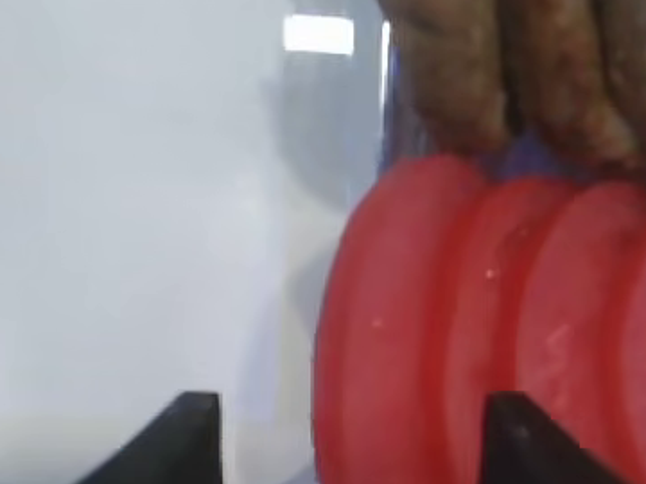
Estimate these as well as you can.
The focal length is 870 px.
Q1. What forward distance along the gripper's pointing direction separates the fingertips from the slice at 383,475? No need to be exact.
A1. 1 in

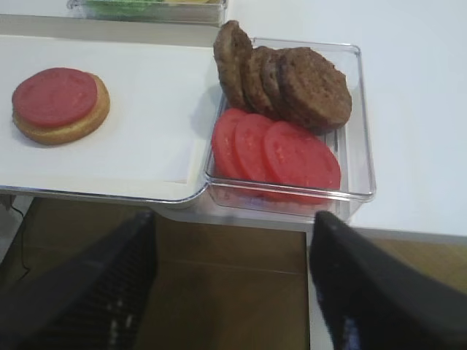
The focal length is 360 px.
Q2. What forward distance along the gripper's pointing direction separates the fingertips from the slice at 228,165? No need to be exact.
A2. 6 in

